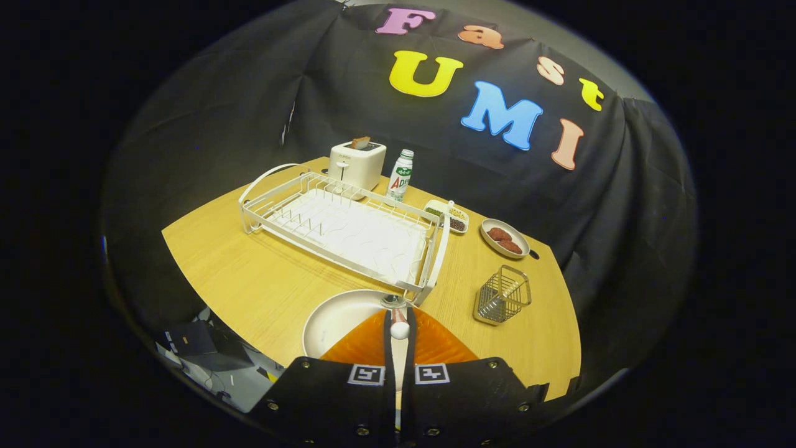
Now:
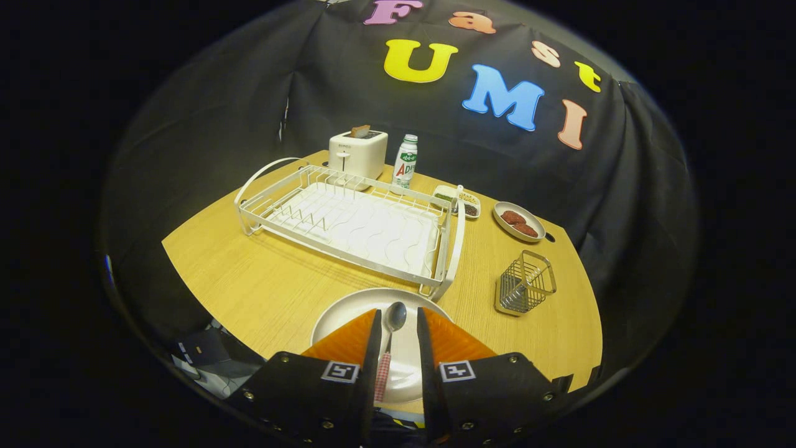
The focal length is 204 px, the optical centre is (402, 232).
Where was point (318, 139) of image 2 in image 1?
[319, 143]
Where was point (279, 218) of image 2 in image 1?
[279, 220]
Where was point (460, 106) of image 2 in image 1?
[458, 122]
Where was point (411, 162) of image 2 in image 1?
[406, 176]
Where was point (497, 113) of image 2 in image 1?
[494, 131]
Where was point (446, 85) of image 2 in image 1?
[447, 100]
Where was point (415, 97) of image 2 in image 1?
[416, 111]
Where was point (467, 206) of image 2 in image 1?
[456, 222]
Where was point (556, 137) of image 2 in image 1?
[550, 156]
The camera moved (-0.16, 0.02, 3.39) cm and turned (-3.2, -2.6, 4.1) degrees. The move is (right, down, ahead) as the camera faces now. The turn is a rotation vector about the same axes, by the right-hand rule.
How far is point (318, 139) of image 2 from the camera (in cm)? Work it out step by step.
Same point in image 1: (319, 143)
Lens distortion: too large to triangulate
Estimated depth ≈ 87.1 cm
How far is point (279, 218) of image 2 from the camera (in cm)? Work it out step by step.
Same point in image 1: (279, 220)
Lens distortion: too large to triangulate
Estimated depth ≈ 39.3 cm
